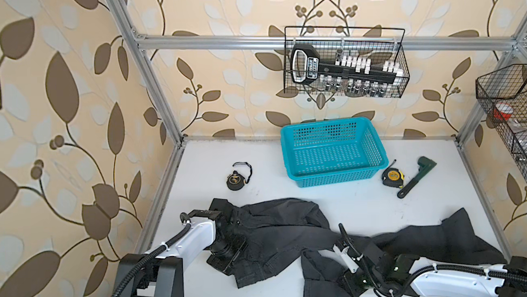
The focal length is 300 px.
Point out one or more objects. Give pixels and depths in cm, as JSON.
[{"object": "teal plastic basket", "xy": [333, 151], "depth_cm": 119.2}, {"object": "dark green pipe wrench", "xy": [426, 165], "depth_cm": 112.5}, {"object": "yellow black tape measure", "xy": [392, 177], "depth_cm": 107.5}]
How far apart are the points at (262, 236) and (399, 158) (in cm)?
62.4
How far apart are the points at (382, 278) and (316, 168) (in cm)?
54.4
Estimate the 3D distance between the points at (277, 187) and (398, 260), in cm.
52.5
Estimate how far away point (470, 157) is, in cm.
122.9
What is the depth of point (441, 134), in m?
1.262
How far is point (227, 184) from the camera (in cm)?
105.6
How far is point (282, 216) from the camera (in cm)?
92.5
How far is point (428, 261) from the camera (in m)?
0.604
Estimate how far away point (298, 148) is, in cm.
118.8
